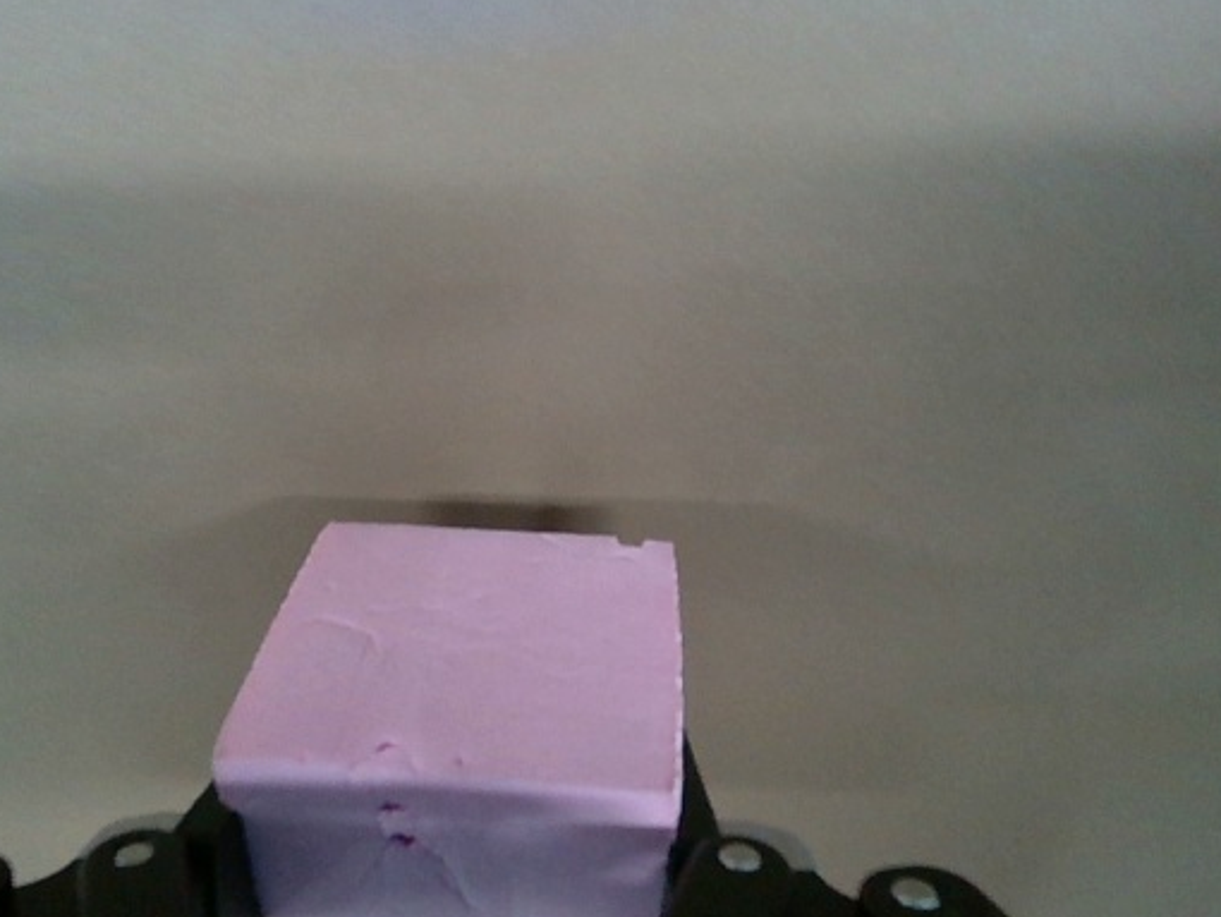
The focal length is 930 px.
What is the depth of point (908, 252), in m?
0.166
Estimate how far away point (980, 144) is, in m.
0.157
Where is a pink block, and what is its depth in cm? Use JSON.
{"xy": [448, 748], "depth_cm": 12.2}
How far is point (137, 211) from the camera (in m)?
0.167
